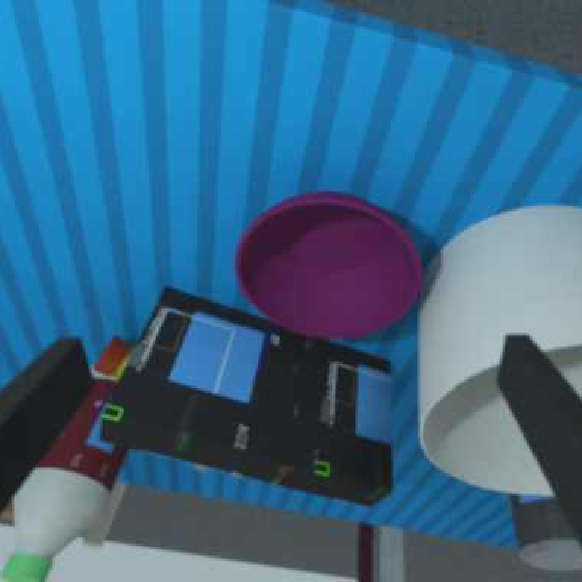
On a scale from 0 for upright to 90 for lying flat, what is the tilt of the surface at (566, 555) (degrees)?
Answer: 89
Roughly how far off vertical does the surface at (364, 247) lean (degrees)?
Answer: 89
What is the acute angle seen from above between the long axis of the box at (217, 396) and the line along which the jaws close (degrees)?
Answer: 24
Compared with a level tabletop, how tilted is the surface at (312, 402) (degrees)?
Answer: 90
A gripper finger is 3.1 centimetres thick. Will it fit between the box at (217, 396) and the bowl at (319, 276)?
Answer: Yes.
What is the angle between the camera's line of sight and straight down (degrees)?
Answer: 45
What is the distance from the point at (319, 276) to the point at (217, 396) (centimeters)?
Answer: 10.4
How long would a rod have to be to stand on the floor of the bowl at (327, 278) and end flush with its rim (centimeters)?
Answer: 3.7
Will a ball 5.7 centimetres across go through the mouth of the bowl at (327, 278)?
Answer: Yes.
